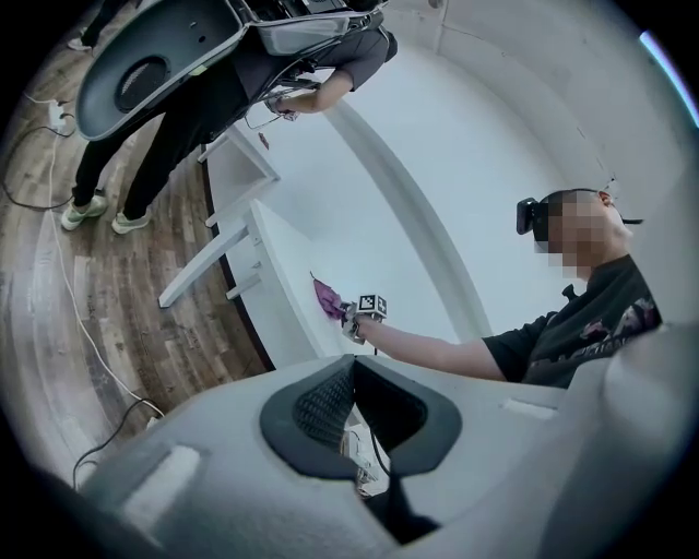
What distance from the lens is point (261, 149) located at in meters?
0.920

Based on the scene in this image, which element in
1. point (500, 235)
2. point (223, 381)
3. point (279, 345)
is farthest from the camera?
point (279, 345)

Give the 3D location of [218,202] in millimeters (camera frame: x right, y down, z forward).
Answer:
(-1147, -633, 1140)

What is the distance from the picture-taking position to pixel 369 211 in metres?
1.017

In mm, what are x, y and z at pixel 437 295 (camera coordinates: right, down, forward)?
(529, 123, 951)

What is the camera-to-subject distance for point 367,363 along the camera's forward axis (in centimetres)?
9.3

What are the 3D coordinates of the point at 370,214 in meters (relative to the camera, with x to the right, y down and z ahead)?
(0.123, -0.389, 1.015)

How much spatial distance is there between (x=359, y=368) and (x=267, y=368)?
1.288 metres

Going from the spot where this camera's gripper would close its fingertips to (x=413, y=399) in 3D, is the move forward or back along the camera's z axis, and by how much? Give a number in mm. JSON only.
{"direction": "back", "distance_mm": 50}

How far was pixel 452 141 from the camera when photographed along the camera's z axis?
33.14 inches

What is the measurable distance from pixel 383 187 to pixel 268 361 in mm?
1460

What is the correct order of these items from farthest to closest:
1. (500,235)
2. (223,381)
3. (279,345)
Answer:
(279,345) → (500,235) → (223,381)

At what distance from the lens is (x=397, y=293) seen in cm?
97.8

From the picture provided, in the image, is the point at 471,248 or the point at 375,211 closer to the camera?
the point at 471,248

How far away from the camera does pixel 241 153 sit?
113.5 cm

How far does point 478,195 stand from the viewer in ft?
2.679

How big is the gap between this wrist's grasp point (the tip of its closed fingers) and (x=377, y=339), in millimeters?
378

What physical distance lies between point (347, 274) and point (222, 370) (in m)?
0.948

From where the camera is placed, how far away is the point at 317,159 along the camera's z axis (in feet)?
3.516

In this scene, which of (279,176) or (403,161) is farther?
(279,176)

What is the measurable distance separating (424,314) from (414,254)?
0.376 meters

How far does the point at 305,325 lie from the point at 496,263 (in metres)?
1.063

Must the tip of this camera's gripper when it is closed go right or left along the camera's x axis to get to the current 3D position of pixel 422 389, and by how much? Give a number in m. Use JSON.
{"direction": "right", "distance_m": 0.024}

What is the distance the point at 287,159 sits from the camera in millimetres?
1095

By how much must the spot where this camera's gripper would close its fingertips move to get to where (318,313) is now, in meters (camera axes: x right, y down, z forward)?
(-0.118, 0.075, 0.426)

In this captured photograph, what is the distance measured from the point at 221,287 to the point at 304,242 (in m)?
0.780
